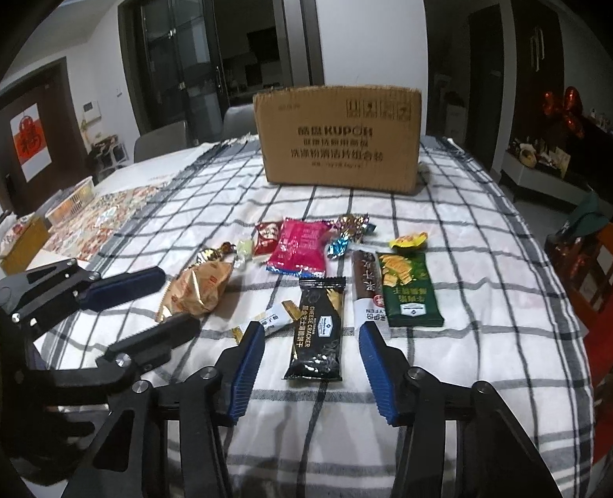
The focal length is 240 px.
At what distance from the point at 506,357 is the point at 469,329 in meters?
0.045

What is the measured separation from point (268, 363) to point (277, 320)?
0.035 metres

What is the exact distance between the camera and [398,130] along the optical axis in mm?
265

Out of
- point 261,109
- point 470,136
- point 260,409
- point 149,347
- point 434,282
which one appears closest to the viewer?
point 149,347

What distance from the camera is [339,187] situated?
0.361 metres

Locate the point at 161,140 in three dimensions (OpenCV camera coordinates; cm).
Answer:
(-61.0, -46.4, 80.7)

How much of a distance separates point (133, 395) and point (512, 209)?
460mm

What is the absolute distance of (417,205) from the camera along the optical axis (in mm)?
304

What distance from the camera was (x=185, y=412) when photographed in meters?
0.054

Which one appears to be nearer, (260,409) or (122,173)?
(260,409)

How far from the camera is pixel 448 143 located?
53.1cm

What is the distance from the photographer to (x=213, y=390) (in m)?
0.068

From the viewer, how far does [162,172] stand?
1.985ft

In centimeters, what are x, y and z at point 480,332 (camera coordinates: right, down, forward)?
(14.5, 6.8, 15.4)

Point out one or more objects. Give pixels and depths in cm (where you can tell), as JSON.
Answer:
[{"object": "golden bag", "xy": [199, 292], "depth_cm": 18.5}, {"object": "green cracker pack", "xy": [410, 288], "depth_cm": 19.1}, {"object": "black cheese cracker pack", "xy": [318, 329], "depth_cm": 17.5}, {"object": "checked tablecloth", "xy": [465, 235], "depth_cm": 24.8}, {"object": "patterned runner", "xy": [101, 223]}, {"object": "open cardboard box", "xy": [340, 137], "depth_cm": 29.8}]

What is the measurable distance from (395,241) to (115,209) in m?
0.634

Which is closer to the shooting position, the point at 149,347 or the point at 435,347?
the point at 149,347

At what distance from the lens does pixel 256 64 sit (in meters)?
2.897
